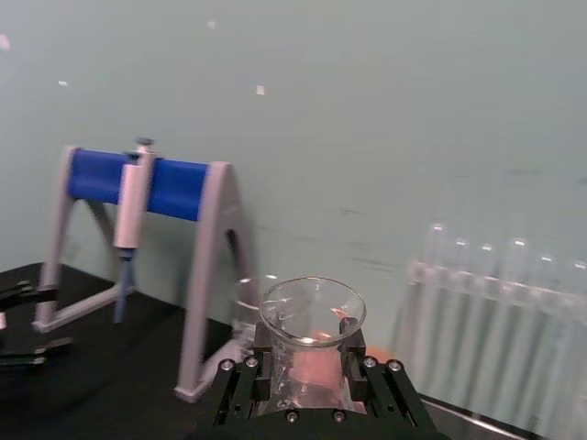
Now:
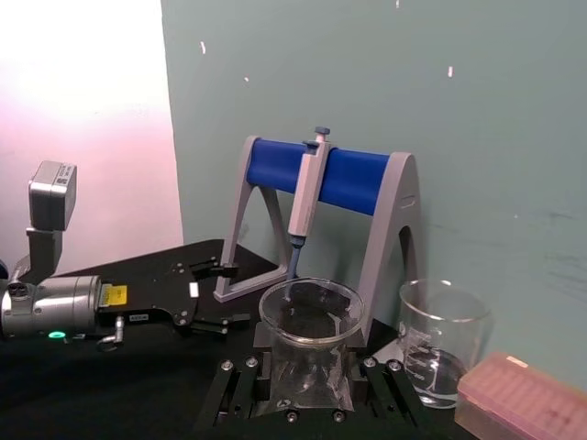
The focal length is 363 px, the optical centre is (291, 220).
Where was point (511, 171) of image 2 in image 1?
[313, 177]
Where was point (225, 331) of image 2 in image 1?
[40, 361]
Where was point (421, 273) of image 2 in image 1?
[252, 272]
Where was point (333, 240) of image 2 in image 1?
[171, 250]
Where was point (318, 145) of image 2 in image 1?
[141, 155]
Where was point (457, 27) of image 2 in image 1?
[262, 53]
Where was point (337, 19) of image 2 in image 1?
[157, 32]
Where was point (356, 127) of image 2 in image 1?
[183, 138]
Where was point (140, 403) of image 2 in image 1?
out of view
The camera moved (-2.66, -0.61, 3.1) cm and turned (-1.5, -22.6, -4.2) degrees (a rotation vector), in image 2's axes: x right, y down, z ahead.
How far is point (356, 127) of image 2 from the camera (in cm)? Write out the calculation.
Match in image 1: (183, 138)
Lens distortion: small
With the camera's turn undone = (183, 138) rotated by (1.5, 22.6, 4.2) degrees = (335, 128)
Shift in x = 335 - 356 = -21 px
Pixels from centre = 335 - 291 = 44 px
Depth = (focal length × move right - pixels from centre × move ahead) / shift = (363 × (-2.66) - 44 × 3.1) / (-21) = (-965.58 - 136.4) / (-21) = -1101.98 / (-21) = 52.5 cm
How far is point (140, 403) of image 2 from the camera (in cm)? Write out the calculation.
Match in image 1: out of view, so can't triangulate
Depth by eye ≈ 39.4 cm
